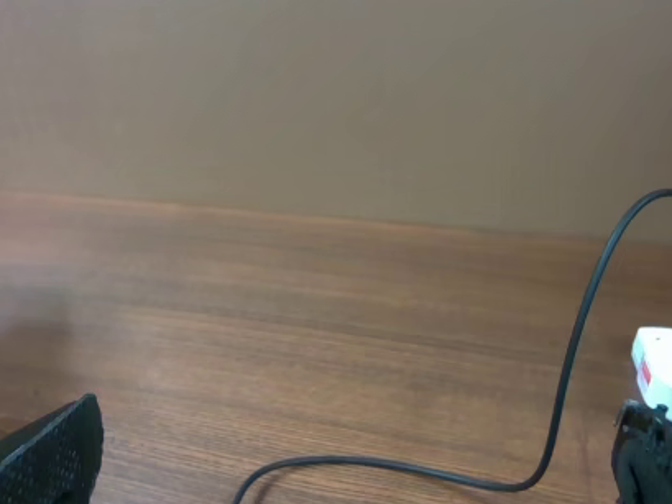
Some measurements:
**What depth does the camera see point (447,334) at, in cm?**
Estimated at 43.6 cm.

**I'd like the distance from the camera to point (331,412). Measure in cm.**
Somewhere near 35.9 cm.

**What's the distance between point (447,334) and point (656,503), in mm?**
Approximately 358 mm.

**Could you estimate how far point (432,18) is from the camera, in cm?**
It's about 52.5 cm away.

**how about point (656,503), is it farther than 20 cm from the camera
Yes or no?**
no

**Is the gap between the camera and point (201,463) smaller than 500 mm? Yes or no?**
yes

